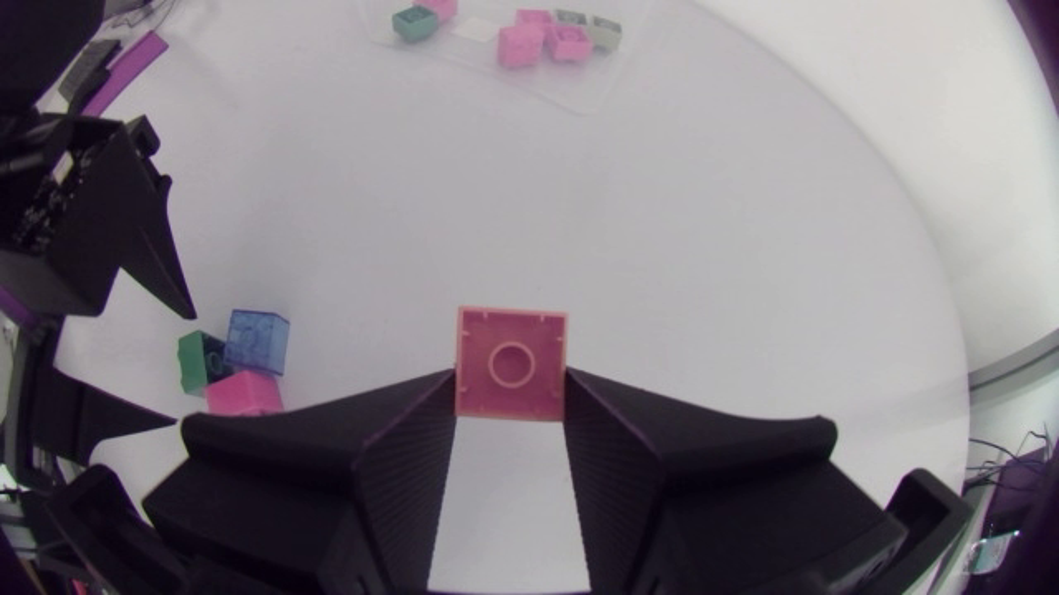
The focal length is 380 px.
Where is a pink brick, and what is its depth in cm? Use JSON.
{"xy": [508, 339], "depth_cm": 10.0}
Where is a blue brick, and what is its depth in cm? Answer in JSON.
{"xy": [258, 329], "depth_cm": 16.5}
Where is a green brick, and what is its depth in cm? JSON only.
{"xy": [417, 19], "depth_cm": 27.1}
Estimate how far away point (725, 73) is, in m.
0.330
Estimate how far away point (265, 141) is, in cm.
23.3
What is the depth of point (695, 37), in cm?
35.7
